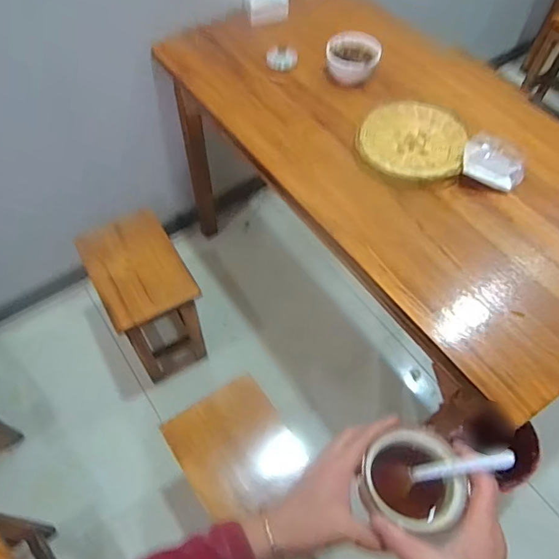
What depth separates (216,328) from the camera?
1.509 metres

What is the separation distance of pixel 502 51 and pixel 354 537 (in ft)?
8.307

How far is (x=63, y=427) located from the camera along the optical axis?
139.5cm

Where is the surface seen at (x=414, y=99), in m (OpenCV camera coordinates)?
(0.296, -0.398, 1.082)

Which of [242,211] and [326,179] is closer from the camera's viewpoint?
[326,179]

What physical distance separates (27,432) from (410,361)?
1.239m

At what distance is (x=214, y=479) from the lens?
37.24 inches

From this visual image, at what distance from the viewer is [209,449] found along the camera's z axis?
962 millimetres

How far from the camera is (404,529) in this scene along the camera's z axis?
1.185 feet

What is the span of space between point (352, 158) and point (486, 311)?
0.405 metres

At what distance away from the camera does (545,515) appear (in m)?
1.402

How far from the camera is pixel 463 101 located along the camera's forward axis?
1097 millimetres

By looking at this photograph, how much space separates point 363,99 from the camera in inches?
42.80

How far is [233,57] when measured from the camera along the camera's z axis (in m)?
1.183

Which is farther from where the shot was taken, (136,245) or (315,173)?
(136,245)

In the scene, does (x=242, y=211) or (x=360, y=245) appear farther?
(x=242, y=211)

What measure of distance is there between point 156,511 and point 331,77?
1252 mm

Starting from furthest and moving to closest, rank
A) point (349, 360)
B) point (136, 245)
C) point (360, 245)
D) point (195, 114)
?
point (349, 360) → point (195, 114) → point (136, 245) → point (360, 245)

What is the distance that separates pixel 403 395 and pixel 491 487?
45.69 inches

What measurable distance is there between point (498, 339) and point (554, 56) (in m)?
1.803

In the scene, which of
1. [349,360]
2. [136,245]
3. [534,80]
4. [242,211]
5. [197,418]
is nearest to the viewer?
[197,418]

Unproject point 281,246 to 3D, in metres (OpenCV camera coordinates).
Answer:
(0.001, -0.123, 1.791)

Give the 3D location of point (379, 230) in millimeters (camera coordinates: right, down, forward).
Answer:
(185, -90, 893)
